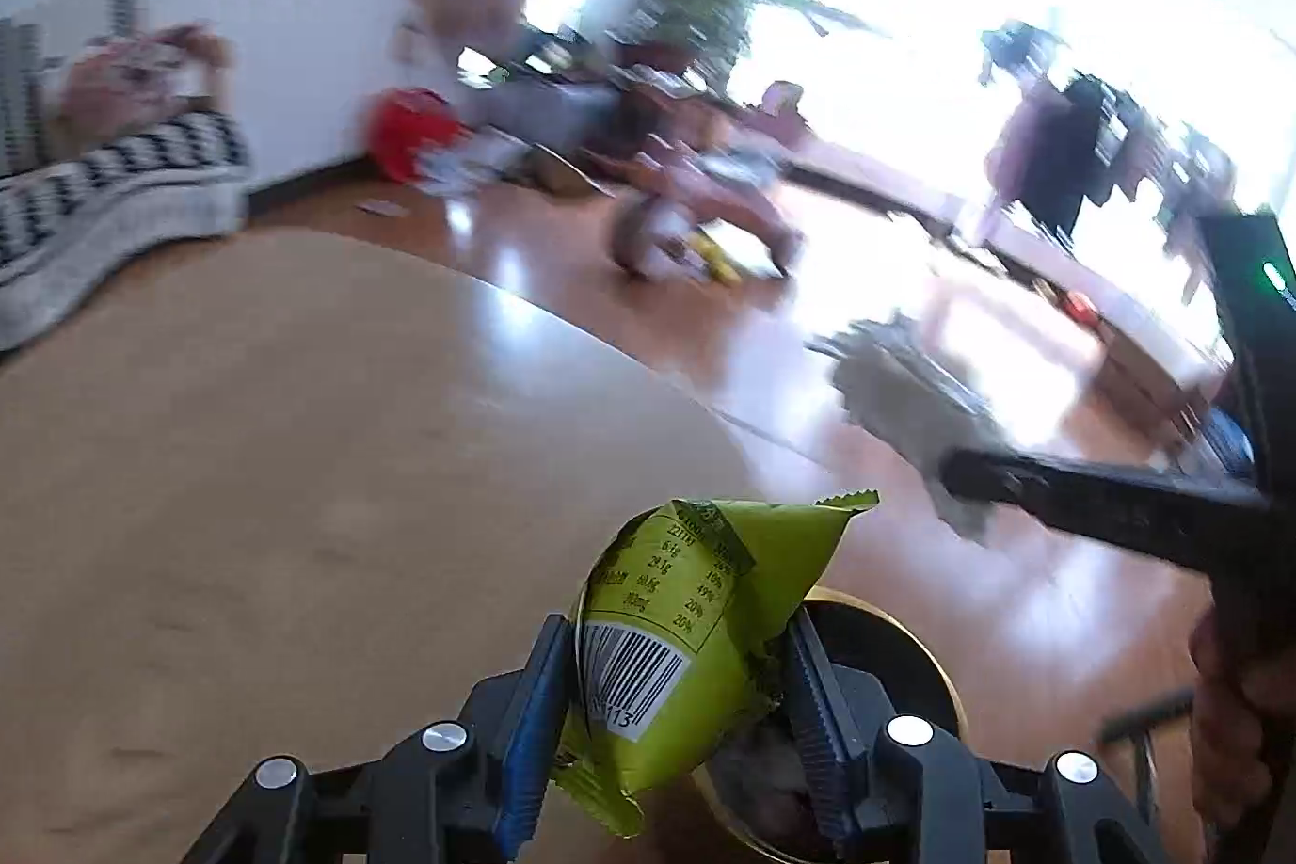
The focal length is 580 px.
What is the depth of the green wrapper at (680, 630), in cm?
12.0
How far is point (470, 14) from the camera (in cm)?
157.1
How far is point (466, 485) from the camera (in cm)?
24.5
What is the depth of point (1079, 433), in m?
1.454
